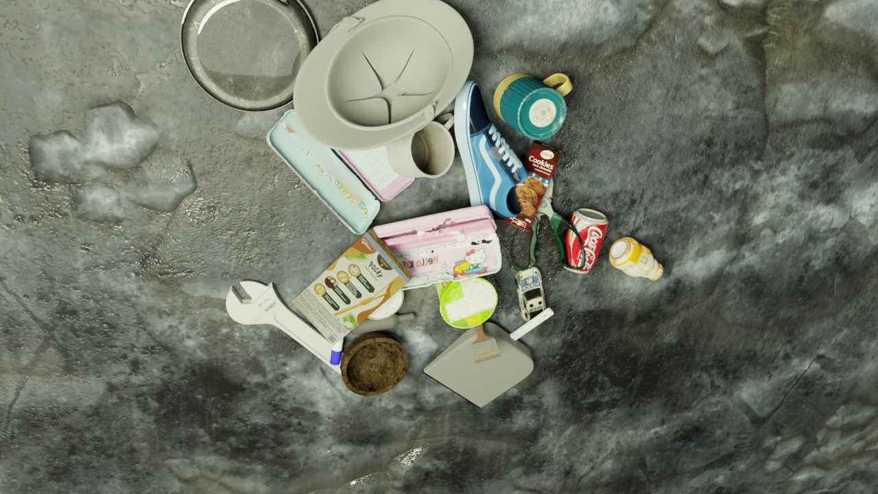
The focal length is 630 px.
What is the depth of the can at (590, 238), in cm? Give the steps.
Edges: (593, 209), (572, 271)
Real span ≈ 11.7 cm
Span in the image = √((593 − 572)² + (271 − 209)²) = 65 px
Depth = focal length × real span ÷ span in the image = 630 × 11.7 ÷ 65 = 113.4 cm
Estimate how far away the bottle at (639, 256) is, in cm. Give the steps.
Edges: (612, 244), (661, 276)
Real span ≈ 10.9 cm
Span in the image = √((661 − 612)² + (276 − 244)²) = 59 px
Depth = focal length × real span ÷ span in the image = 630 × 10.9 ÷ 59 = 116.4 cm
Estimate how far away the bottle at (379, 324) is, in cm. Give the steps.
Edges: (354, 328), (414, 317)
Real span ≈ 10.8 cm
Span in the image = √((414 − 354)² + (328 − 317)²) = 61 px
Depth = focal length × real span ÷ span in the image = 630 × 10.8 ÷ 61 = 111.5 cm
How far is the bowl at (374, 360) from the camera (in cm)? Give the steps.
Edges: (340, 364), (408, 364)
Real span ≈ 12.1 cm
Span in the image = 408 − 340 = 68 px
Depth = focal length × real span ÷ span in the image = 630 × 12.1 ÷ 68 = 112.1 cm
